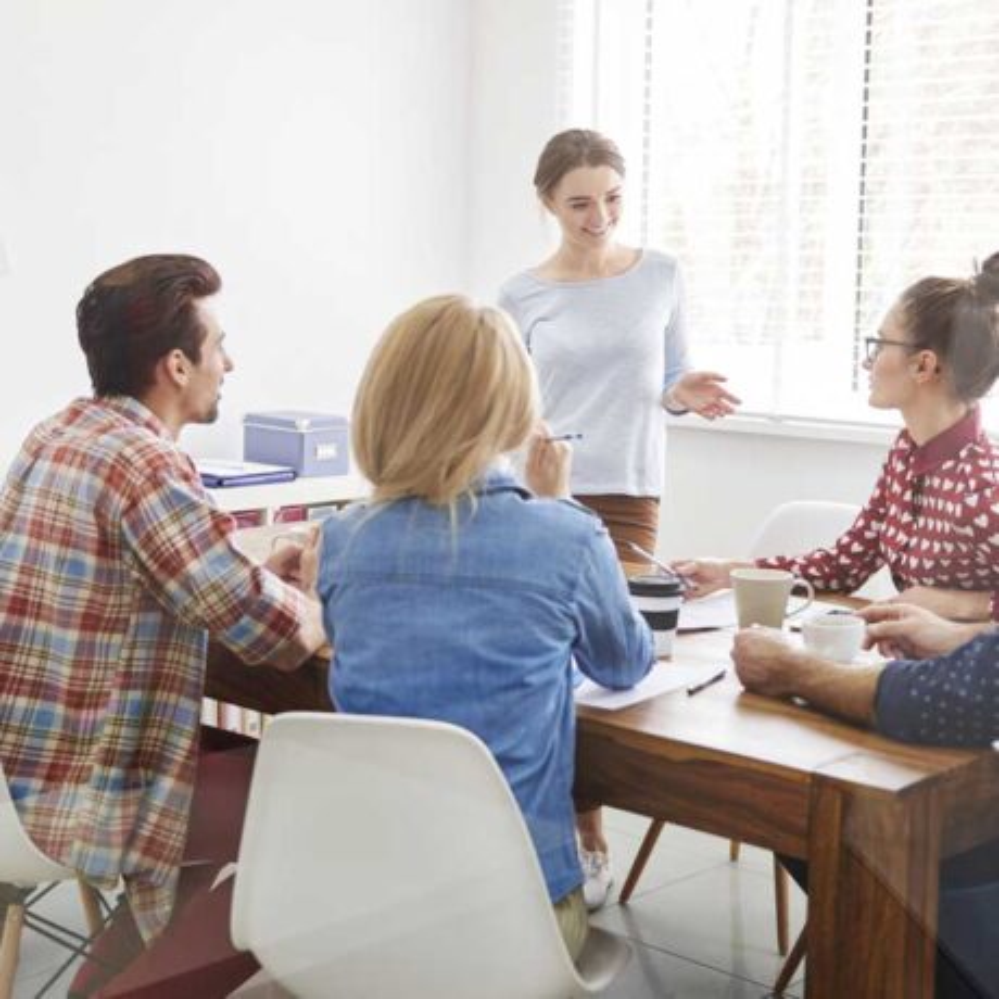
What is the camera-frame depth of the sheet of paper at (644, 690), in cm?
161.9
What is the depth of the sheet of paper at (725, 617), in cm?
199.7
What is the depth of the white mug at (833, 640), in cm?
164.3
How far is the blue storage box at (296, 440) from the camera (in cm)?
336.9
